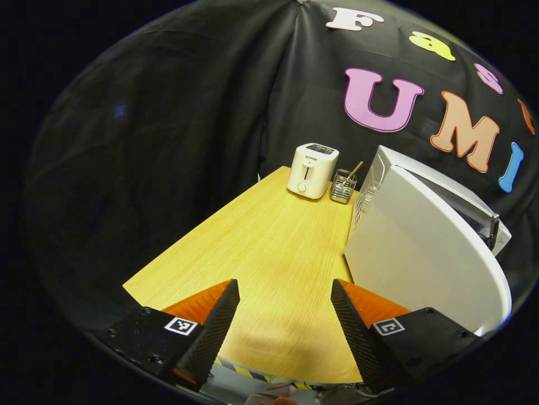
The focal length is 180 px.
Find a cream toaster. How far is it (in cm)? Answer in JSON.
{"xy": [313, 170], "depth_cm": 52.6}
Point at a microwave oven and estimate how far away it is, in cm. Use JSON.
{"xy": [421, 247], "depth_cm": 17.2}
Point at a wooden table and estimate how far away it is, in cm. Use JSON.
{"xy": [270, 253], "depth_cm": 35.7}
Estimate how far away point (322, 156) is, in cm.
50.6
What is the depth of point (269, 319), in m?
0.23
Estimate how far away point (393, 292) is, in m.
0.20
